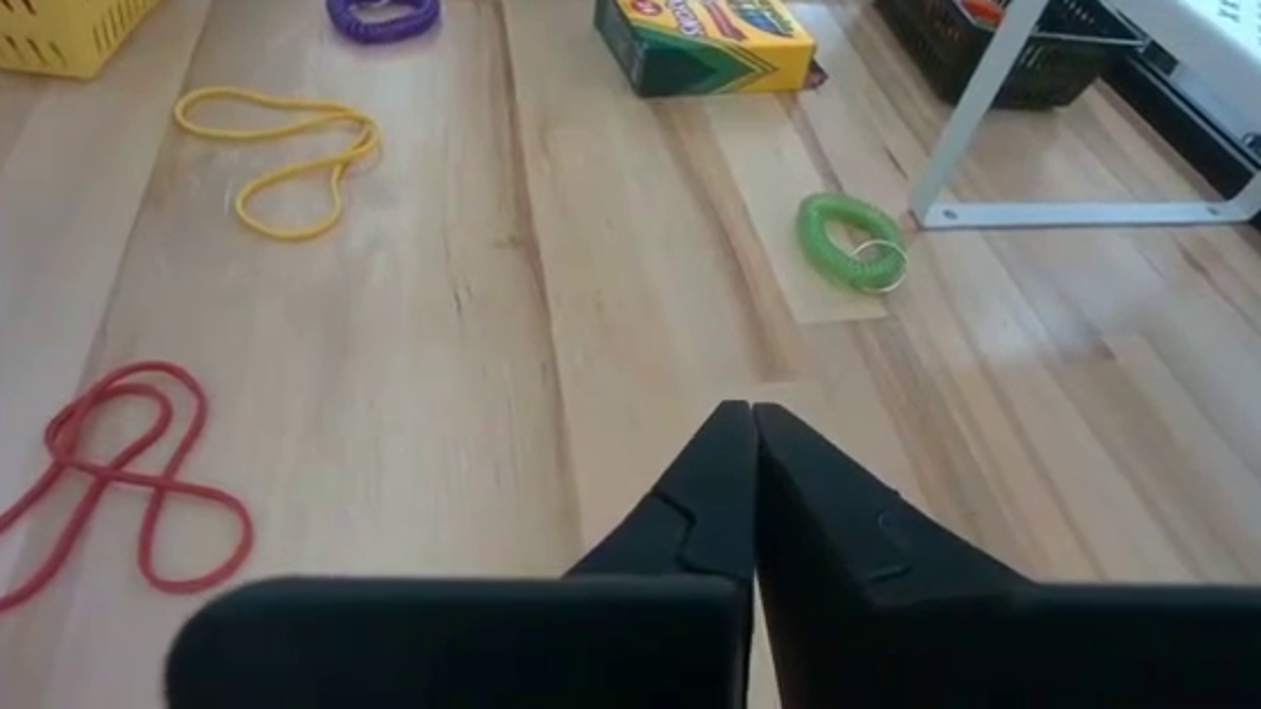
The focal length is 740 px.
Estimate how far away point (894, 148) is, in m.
0.382
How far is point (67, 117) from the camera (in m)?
0.283
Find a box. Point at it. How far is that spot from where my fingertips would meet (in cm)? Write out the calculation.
Where the fingertips would meet: at (762, 431), depth ≈ 10.9 cm
Box: at (705, 35), depth ≈ 36.5 cm
Forward = object depth - fingertip depth = 36.5 - 10.9 = 25.6 cm
Right of the fingertips ≈ -0.3 cm
Down from the fingertips ≈ -15.2 cm
Total distance = sqrt(forward^2 + right^2 + down^2) = sqrt(25.6^2 + (-0.3)^2 + (-15.2)^2) = 29.8 cm
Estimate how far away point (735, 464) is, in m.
0.083
